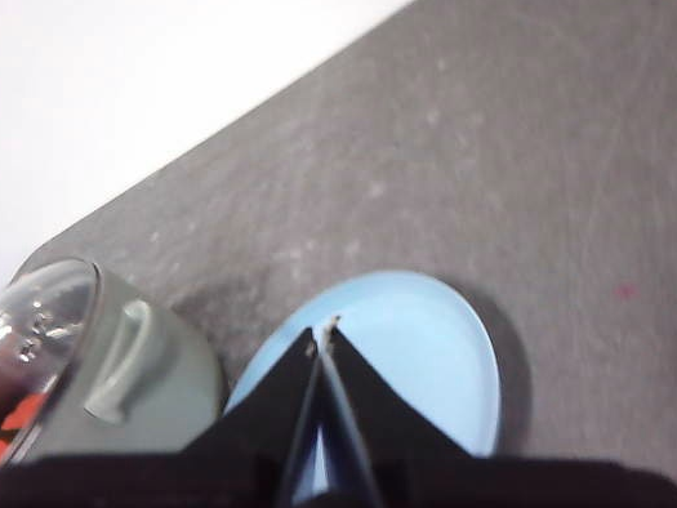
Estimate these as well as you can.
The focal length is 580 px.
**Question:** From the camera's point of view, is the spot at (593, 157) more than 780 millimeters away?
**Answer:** no

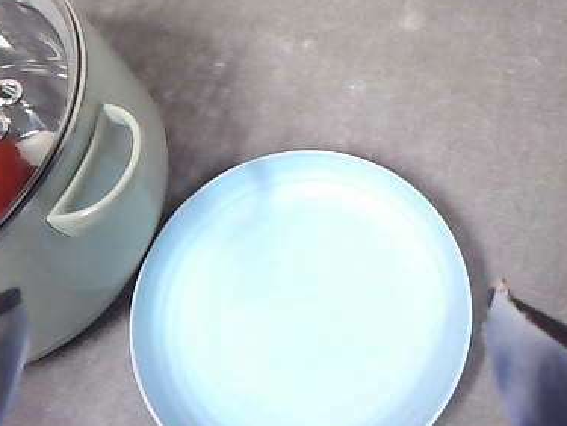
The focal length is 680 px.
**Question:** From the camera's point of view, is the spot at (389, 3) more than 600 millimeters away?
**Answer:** no

